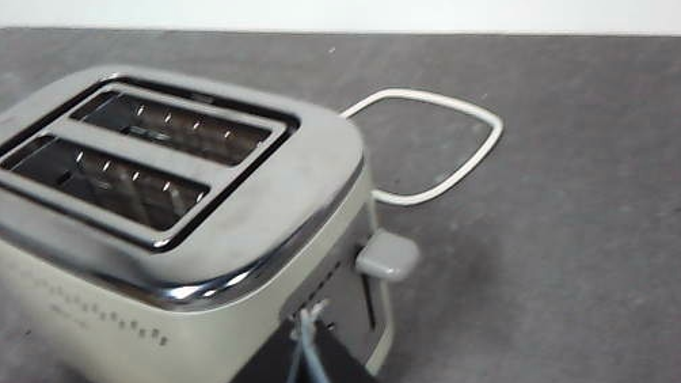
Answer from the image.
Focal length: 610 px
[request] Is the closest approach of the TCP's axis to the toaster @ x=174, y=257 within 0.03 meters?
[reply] no
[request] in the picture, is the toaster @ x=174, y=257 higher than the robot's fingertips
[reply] yes
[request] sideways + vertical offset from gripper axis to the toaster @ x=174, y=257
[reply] left: 6 centimeters and down: 5 centimeters
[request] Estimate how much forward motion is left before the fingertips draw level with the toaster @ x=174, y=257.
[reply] approx. 13 centimeters
